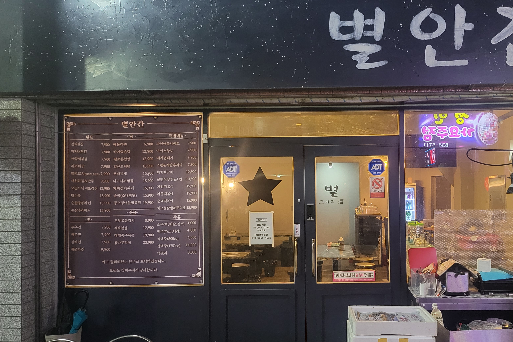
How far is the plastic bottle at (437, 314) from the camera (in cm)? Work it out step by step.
Edge pixels: (431, 304), (443, 326)
True size ~ 14.9 cm
Apparent size = sqrt((443 - 431)**2 + (326 - 304)**2) = 25 px
Focal length ~ 460 px
Distance = focal length * true size / apparent size = 460 * 14.9 / 25 = 274.2 cm
